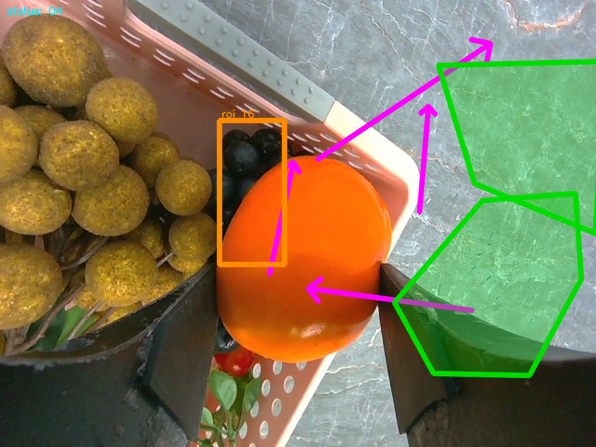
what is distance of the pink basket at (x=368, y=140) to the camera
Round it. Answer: 16 cm.
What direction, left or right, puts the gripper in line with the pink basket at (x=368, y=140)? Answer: Right.
